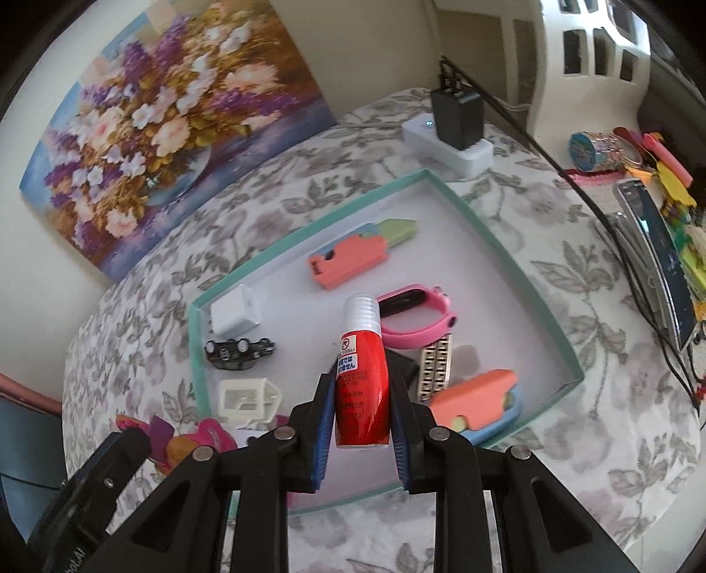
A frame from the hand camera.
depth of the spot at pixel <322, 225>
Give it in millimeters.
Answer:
The depth of the spot at pixel <322, 225> is 252 millimeters.
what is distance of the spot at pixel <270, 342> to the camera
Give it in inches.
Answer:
The depth of the spot at pixel <270, 342> is 8.8 inches.
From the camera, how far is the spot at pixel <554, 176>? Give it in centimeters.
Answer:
The camera is separated from the spot at pixel <554, 176> by 22.2 centimeters.
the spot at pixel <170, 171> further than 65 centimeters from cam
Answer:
no
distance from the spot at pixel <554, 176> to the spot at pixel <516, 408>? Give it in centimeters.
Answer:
The spot at pixel <554, 176> and the spot at pixel <516, 408> sit about 26.1 centimeters from each other.
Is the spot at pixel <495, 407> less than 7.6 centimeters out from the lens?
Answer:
no
